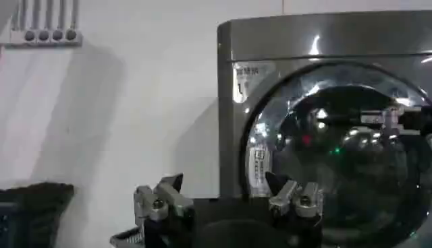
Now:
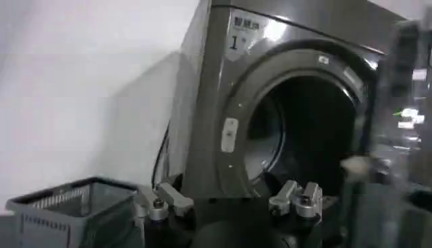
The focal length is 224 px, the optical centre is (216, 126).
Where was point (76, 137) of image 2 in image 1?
[152, 180]
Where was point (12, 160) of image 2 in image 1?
[113, 203]
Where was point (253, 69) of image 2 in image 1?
[261, 105]
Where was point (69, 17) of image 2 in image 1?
[138, 91]
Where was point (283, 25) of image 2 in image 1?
[281, 62]
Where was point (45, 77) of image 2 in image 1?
[127, 138]
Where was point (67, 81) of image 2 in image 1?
[142, 138]
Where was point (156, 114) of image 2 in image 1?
[211, 152]
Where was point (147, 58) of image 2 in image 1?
[196, 107]
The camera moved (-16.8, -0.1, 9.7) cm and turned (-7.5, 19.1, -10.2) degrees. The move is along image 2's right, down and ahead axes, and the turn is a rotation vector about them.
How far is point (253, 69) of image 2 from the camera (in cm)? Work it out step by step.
In image 1: (261, 105)
Lens distortion: small
Without the rotation = (261, 105) rotated by (7.5, -19.1, 10.2) degrees = (192, 77)
Disparity in x = 192 - 253 = -61 px
Pixels from centre = 192 - 216 = -24 px
Depth = (focal length · move right - pixels from centre · move ahead) / disparity = (224 · (-16.8) - (-24) · 9.7) / (-61) = (-3763.2 - (-232.8)) / (-61) = -3530.4 / (-61) = 57.9 cm
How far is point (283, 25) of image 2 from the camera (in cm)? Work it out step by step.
In image 1: (281, 62)
Lens distortion: small
Without the rotation = (281, 62) rotated by (7.5, -19.1, 10.2) degrees = (219, 39)
Disparity in x = 219 - 283 = -64 px
Pixels from centre = 219 - 216 = 3 px
Depth = (focal length · move right - pixels from centre · move ahead) / disparity = (224 · (-16.8) - 3 · 9.7) / (-64) = (-3763.2 - 29.1) / (-64) = -3792.3 / (-64) = 59.3 cm
